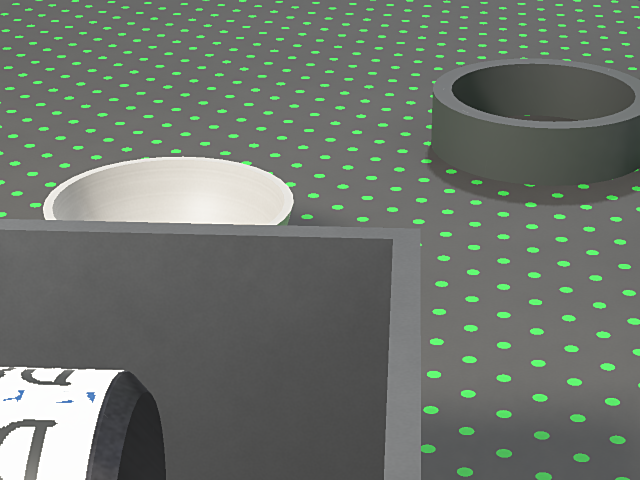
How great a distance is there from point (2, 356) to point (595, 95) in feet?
1.145

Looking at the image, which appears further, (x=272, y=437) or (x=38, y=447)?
(x=272, y=437)

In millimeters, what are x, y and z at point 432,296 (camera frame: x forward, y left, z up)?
(495, -38, -19)

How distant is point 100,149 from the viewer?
0.622 meters

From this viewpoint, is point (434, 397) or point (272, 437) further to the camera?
point (434, 397)

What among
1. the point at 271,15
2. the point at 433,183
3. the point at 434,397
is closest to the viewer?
the point at 434,397

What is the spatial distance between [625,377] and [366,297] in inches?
4.69

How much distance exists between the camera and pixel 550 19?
0.804 meters

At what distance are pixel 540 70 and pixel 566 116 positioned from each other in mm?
24

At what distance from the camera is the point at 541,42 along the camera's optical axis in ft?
2.507

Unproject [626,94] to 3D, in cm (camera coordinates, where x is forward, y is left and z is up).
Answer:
(62.6, -13.0, 6.2)

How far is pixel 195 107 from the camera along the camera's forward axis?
671mm

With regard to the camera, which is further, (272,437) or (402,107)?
(402,107)

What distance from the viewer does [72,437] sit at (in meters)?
0.273

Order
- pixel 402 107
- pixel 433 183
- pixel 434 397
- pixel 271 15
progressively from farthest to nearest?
pixel 271 15 > pixel 402 107 > pixel 433 183 > pixel 434 397

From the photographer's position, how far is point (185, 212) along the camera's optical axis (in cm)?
52.7

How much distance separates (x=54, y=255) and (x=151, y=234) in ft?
0.082

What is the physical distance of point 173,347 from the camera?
370mm

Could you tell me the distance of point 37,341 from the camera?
0.372 metres

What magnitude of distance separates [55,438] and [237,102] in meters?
0.417

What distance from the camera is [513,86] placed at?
2.147 ft

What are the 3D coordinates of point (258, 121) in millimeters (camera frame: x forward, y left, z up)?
(654, 27, 52)

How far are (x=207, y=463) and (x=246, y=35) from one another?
42.6 centimetres
